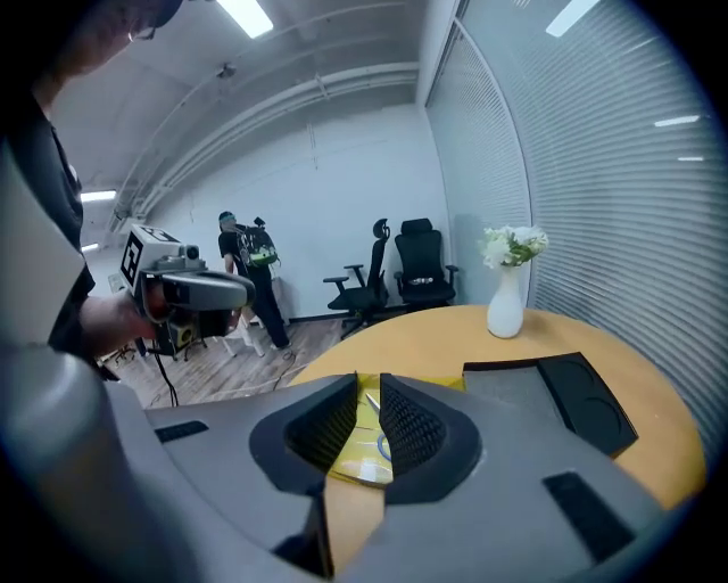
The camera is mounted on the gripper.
Give me the direct distance from the spot at (247, 203) to the scissors at (381, 443). I need it in metres.
=> Approx. 2.88m
At what distance from the camera does the scissors at (381, 443) appear? I need it in metres.
=> Approx. 0.24m
If you stretched a string from the spot at (443, 270) straight to the spot at (303, 280), how long would it be? I need it in metres.
=> Approx. 1.80m
Is the spot at (303, 280) further away from the camera than the spot at (515, 366)? (yes/no)
=> Yes
From the camera, how far is the spot at (498, 327)? I need it in metres.
=> Approx. 0.40m
